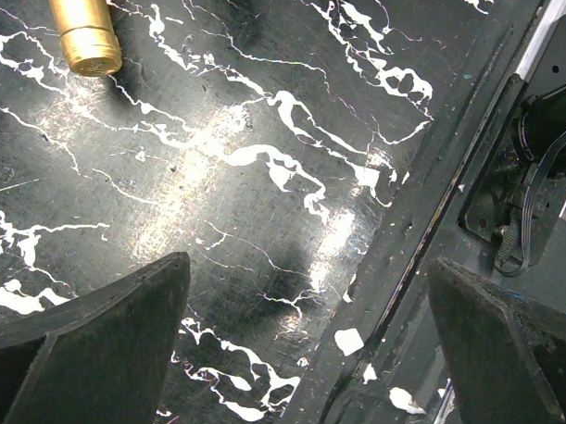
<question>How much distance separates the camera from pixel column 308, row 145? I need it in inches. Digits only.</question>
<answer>11.0</answer>
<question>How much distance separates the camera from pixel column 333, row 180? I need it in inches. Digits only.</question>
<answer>11.0</answer>
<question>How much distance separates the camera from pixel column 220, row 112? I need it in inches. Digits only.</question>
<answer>10.8</answer>
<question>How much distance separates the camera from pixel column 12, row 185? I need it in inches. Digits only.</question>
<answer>10.1</answer>
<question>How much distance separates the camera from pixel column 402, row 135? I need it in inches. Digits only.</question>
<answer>11.3</answer>
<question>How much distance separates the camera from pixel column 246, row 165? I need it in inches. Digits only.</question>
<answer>10.8</answer>
